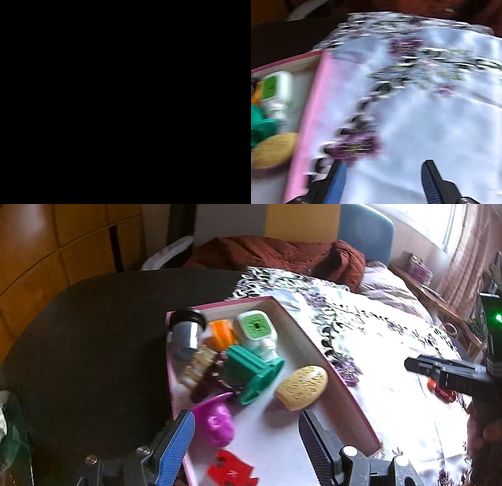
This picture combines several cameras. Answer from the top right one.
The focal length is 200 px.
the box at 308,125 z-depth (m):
0.218
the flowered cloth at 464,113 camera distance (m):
0.228
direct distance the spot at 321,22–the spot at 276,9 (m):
0.825
